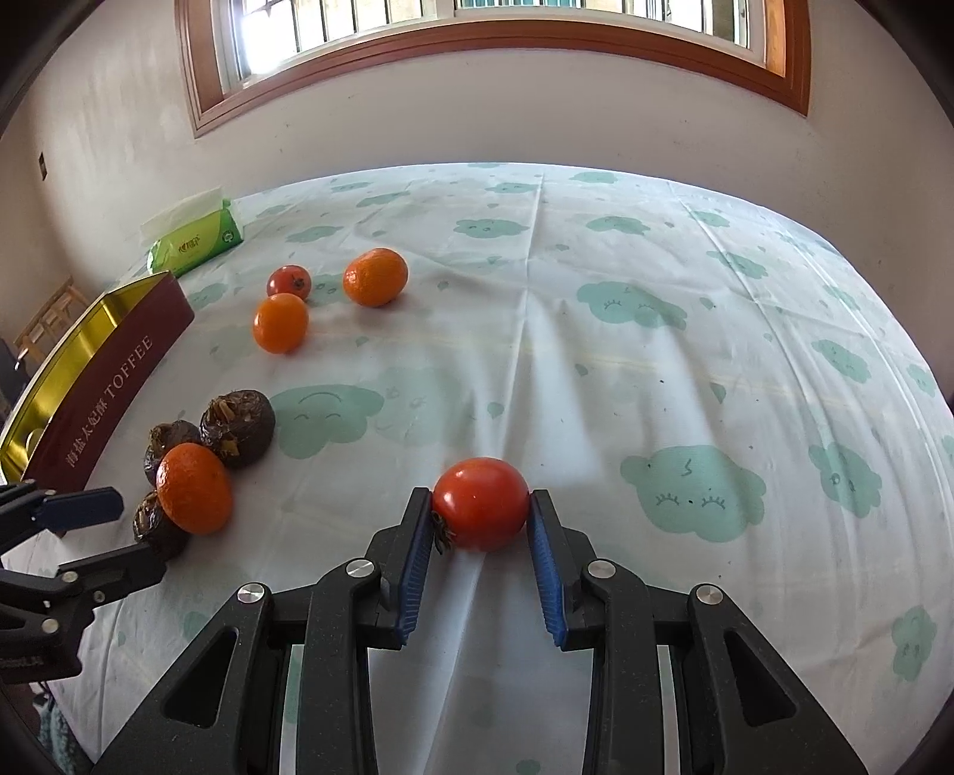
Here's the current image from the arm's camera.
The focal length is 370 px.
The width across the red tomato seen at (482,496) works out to 28 millimeters.
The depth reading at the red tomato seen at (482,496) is 106 millimeters.
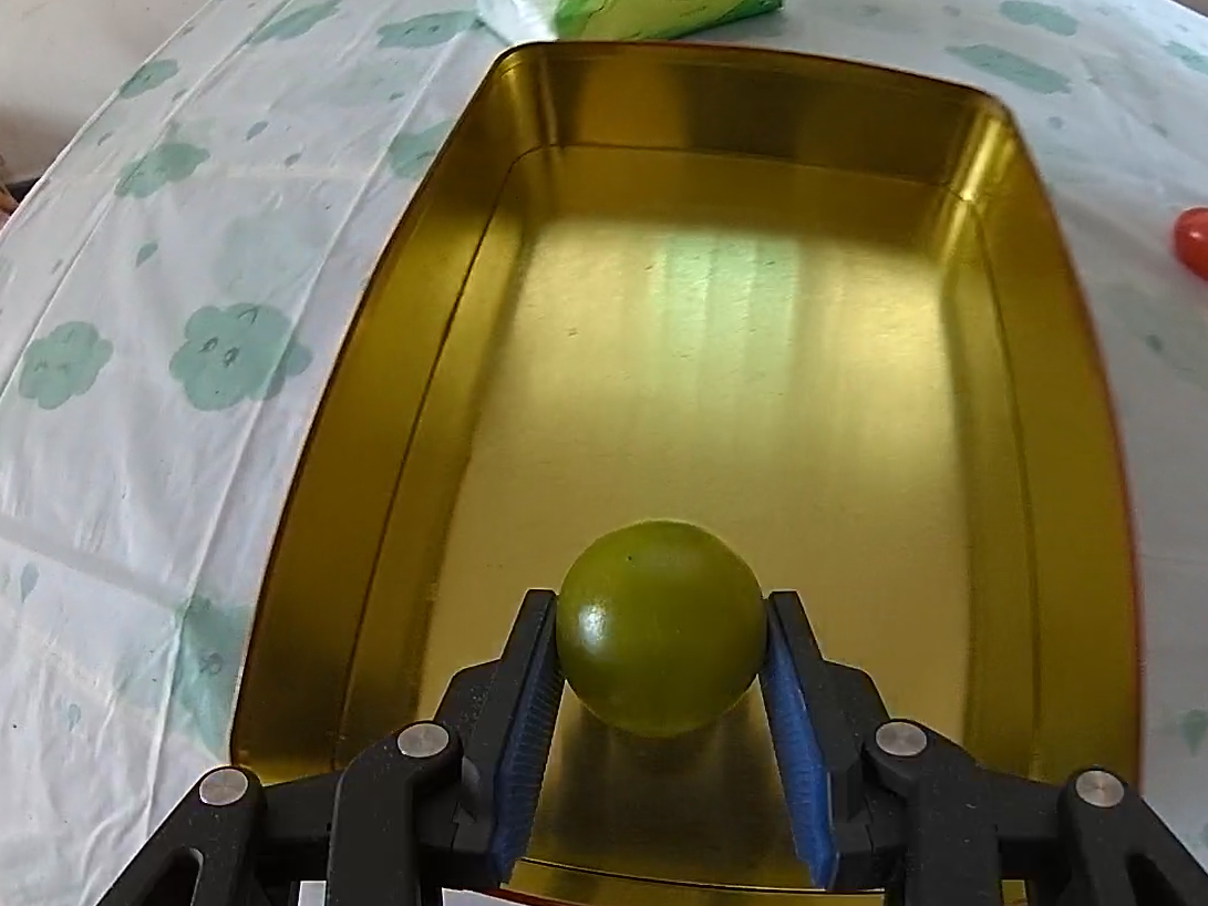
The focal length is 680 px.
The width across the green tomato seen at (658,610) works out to 34 millimeters.
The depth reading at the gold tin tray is 208 millimeters.
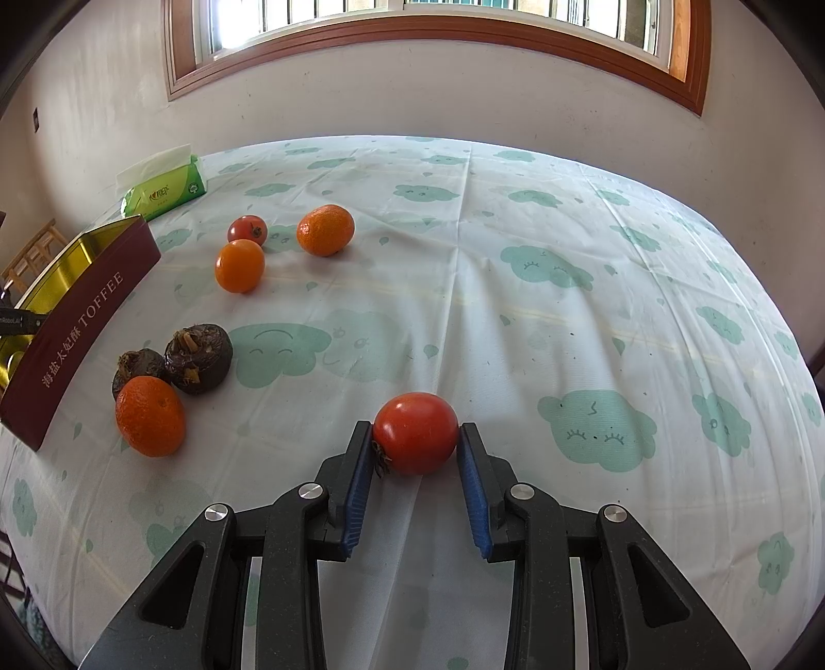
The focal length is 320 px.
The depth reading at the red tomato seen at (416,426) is 106 millimeters.
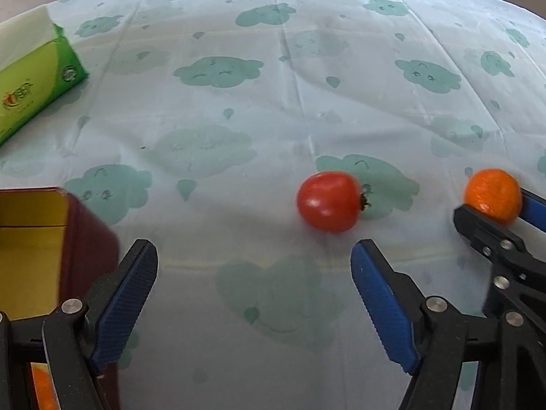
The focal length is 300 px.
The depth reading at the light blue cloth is 227 millimeters.
